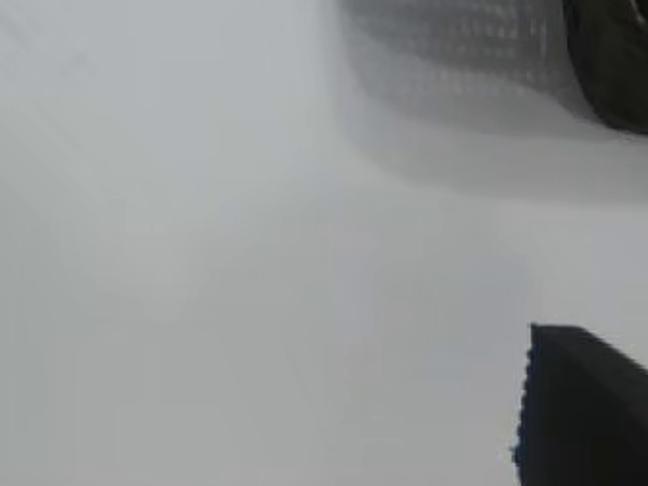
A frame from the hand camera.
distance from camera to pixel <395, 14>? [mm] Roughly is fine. 425 millimetres
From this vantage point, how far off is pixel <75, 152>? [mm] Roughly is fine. 376 millimetres
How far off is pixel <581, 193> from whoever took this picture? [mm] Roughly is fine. 401 millimetres
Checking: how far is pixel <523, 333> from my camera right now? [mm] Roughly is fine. 373 millimetres
